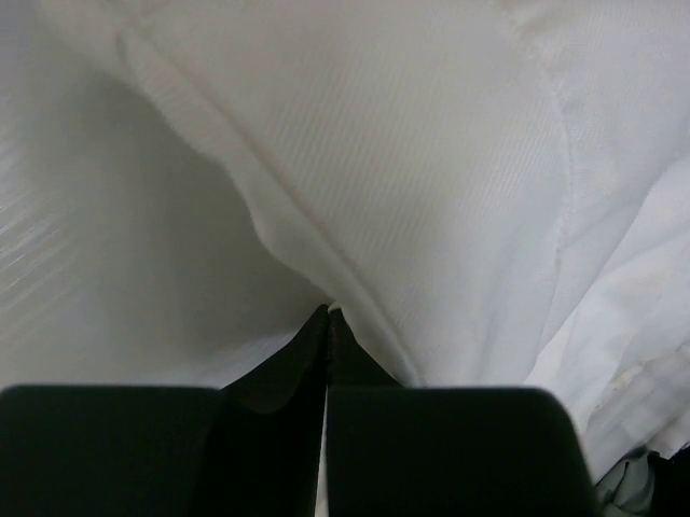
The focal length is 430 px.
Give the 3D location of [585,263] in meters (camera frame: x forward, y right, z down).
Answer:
(0.191, 0.109, 0.000)

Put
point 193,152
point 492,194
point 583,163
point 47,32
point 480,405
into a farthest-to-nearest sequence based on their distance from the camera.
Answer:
point 583,163, point 492,194, point 193,152, point 47,32, point 480,405

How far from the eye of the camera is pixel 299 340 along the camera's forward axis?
0.350 feet

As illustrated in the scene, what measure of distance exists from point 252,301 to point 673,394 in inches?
20.73

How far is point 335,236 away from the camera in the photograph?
0.113 meters

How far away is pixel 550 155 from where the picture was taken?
14.4 centimetres

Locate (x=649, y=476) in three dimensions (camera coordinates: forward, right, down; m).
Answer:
(0.490, 0.356, 0.250)

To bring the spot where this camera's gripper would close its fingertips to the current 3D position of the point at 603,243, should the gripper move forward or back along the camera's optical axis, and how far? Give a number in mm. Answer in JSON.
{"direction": "forward", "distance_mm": 41}

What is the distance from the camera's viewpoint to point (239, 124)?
0.096 meters

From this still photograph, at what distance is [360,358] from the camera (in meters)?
0.095

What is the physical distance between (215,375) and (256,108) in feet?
0.284

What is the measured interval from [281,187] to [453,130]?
0.053m

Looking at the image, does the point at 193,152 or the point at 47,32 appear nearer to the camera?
the point at 47,32

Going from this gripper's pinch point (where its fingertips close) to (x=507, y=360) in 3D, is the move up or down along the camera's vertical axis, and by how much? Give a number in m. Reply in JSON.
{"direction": "down", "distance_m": 0.023}

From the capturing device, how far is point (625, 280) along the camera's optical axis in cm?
24.1

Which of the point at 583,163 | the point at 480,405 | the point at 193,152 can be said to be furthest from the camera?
the point at 583,163

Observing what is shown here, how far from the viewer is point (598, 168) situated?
0.525ft

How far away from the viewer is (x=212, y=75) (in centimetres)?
9.1

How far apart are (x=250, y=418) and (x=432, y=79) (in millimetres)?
104

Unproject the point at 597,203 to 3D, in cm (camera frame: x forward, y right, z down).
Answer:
(16.9, 10.2, -2.4)

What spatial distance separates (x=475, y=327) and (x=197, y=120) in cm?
10.8

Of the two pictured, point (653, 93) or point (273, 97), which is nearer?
point (273, 97)

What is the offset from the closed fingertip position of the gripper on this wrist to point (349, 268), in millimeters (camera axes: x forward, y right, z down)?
(-32, 7, -15)

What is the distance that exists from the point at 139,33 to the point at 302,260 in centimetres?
6.4

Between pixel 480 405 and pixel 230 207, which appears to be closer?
pixel 480 405

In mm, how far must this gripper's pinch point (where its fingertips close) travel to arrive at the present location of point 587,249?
119

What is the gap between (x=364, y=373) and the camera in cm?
8.6
